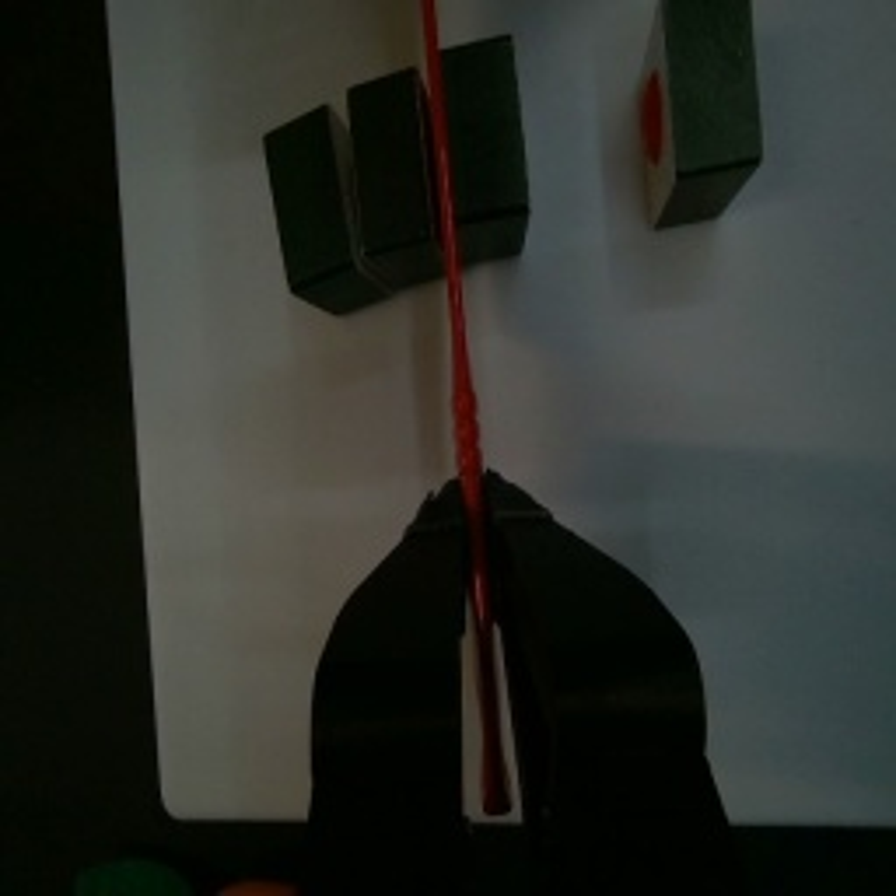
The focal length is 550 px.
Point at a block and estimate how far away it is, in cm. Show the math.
Position in the image: (309, 159)
Opposite edges: (276, 226), (354, 204)
Span in pixels = sqrt((354 - 276)^2 + (226 - 204)^2) = 81 px
Physical span ≈ 2.3 cm
Depth = focal length * physical span / span in pixels = 550 * 2.3 / 81 = 15.6 cm
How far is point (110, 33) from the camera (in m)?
0.200
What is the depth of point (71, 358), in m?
0.205
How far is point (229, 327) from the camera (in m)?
0.193
